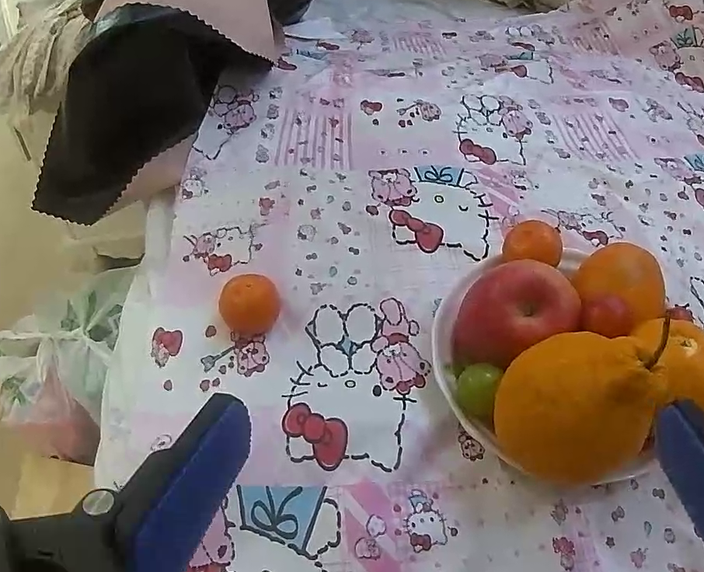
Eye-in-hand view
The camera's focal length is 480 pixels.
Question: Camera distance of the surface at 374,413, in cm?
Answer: 29.5

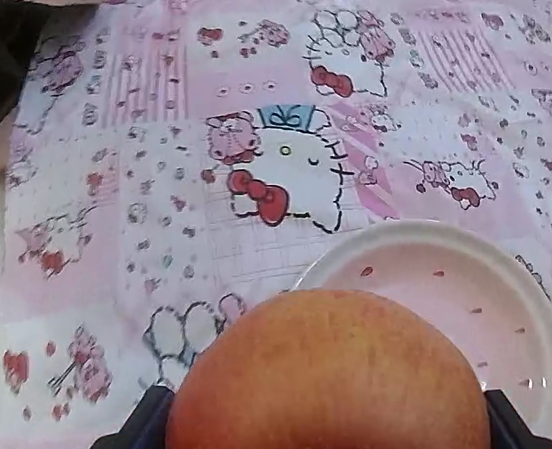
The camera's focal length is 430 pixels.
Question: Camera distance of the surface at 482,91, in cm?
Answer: 39.3

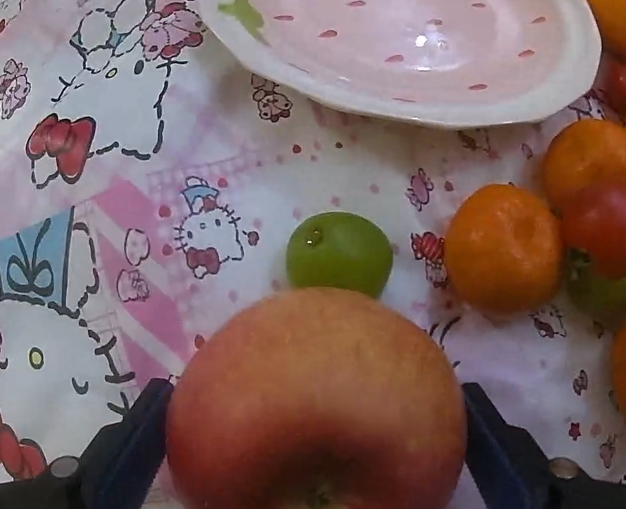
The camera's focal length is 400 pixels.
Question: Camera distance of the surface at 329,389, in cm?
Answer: 6.9

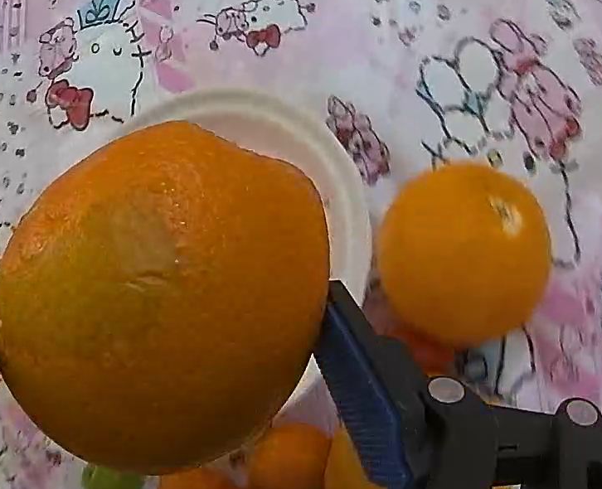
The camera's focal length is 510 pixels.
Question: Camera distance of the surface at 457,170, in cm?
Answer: 21.2

